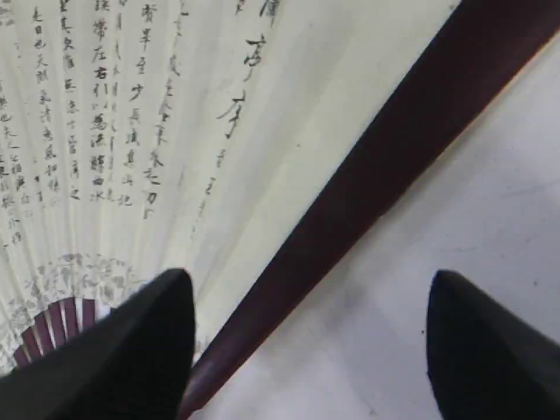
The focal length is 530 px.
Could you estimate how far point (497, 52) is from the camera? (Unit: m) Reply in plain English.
It's roughly 0.142 m from the lens.

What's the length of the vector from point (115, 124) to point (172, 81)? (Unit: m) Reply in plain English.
Looks like 0.042 m.

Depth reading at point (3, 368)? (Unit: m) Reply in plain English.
Close to 0.347 m.

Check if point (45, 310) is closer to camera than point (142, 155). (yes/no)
No

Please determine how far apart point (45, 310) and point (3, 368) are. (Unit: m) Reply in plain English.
0.073 m

